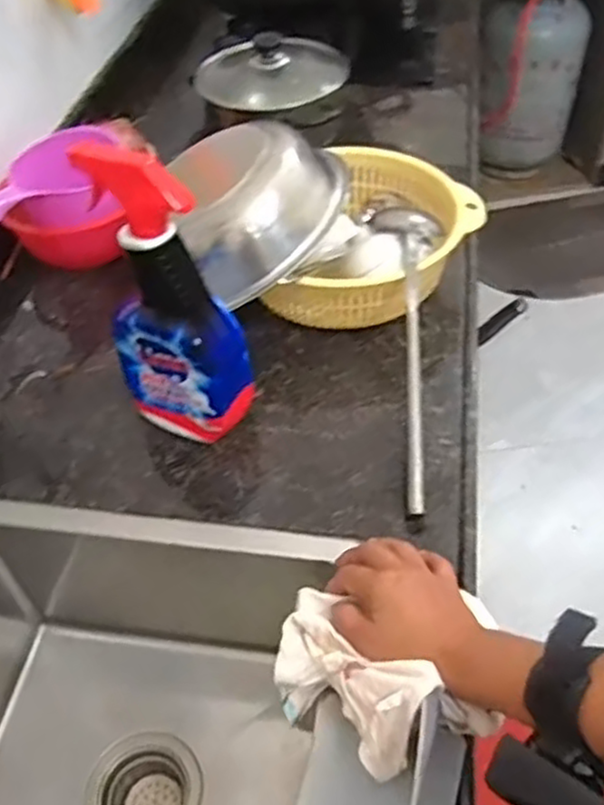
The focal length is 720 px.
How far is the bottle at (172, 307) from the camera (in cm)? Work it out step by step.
Endpoints: (127, 146), (208, 444)
Actual size ≈ 26.5 cm
Size in the image = √((208 - 127)² + (444 - 146)²) = 309 px
Depth = focal length × actual size / size in the image = 720 × 26.5 / 309 = 61.7 cm
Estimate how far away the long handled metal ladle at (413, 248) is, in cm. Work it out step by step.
Endpoints: (382, 207), (423, 517)
Actual size ≈ 29.9 cm
Size in the image = √((423 - 382)² + (517 - 207)²) = 313 px
Depth = focal length × actual size / size in the image = 720 × 29.9 / 313 = 68.8 cm
